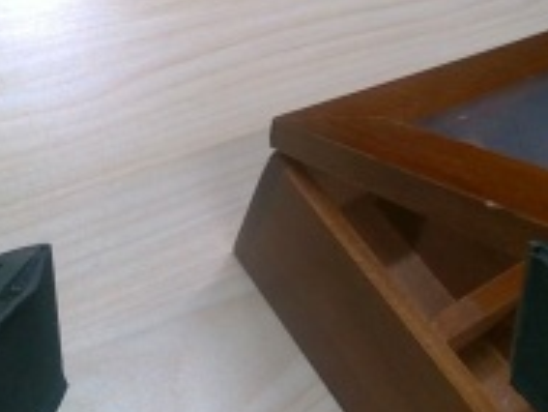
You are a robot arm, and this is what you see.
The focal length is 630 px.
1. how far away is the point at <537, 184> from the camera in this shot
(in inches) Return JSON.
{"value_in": 5.6}
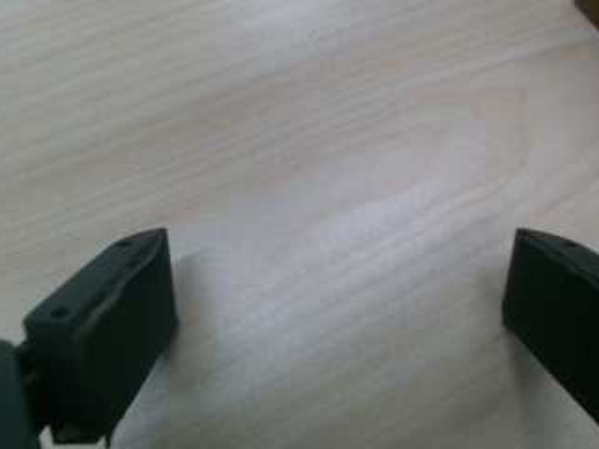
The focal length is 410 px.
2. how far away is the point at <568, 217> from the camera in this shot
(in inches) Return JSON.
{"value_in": 4.4}
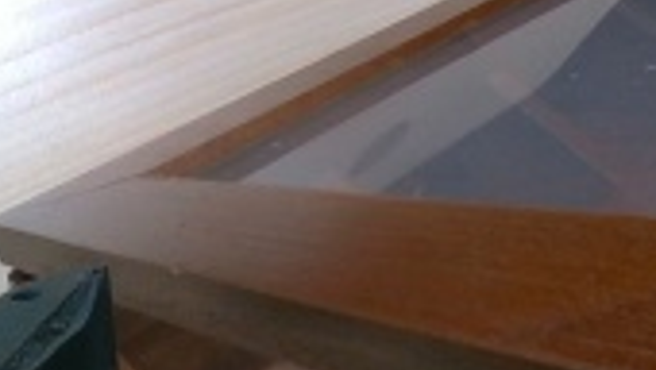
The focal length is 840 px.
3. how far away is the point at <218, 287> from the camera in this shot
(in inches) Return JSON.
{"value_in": 4.0}
